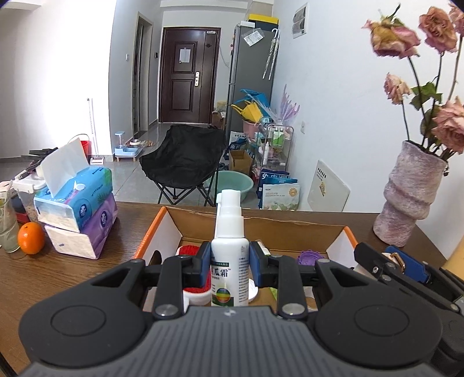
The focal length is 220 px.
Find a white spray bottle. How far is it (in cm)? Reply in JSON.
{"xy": [230, 255], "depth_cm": 13.0}
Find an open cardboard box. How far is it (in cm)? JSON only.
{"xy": [255, 225], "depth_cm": 36.2}
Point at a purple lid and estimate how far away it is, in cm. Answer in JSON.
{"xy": [310, 257], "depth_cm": 34.8}
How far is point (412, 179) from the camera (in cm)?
33.6
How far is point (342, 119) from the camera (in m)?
1.100
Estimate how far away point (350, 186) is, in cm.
102.3
